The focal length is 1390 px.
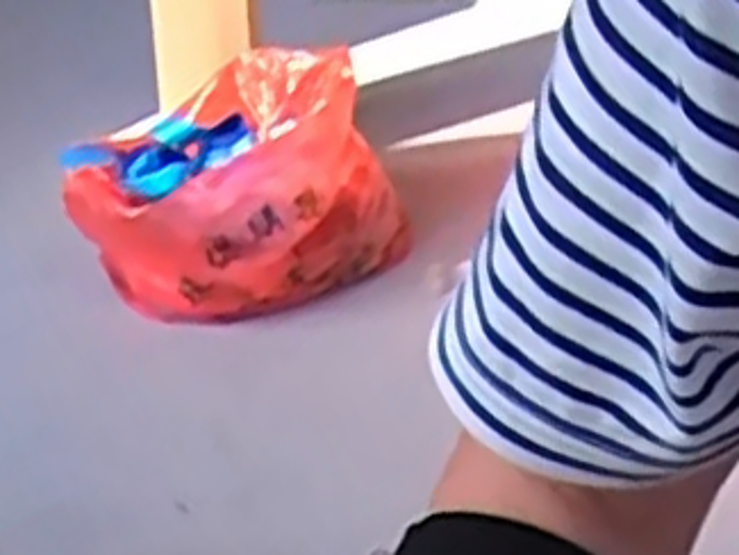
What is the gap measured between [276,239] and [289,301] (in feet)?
0.28

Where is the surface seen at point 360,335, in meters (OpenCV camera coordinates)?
(-0.011, 0.068, 1.622)

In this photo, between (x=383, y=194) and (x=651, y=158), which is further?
(x=383, y=194)

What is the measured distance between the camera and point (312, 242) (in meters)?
1.64

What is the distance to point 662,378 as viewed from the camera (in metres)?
0.32

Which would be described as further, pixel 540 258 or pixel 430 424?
pixel 430 424

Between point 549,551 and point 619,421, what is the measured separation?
5.1cm

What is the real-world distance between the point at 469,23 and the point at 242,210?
106.2cm

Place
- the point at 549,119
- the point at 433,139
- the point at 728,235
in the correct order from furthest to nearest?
the point at 433,139, the point at 549,119, the point at 728,235

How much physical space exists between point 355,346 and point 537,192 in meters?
1.29

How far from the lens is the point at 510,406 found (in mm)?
348

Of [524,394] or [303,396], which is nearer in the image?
[524,394]

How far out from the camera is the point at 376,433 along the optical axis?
1.50 m

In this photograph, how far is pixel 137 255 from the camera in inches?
64.55

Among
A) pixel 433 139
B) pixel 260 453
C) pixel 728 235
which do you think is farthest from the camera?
pixel 433 139

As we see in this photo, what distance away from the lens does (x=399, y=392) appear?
1.54m

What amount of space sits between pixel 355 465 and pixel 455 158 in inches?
24.39

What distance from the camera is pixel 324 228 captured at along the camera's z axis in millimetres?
1653

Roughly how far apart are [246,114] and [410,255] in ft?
0.91

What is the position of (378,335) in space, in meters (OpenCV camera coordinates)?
(0.010, 0.068, 1.625)

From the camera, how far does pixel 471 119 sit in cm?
206.0

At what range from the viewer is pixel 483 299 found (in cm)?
34.2

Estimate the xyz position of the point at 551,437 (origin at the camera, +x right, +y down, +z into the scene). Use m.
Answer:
(0.046, 0.040, 0.349)
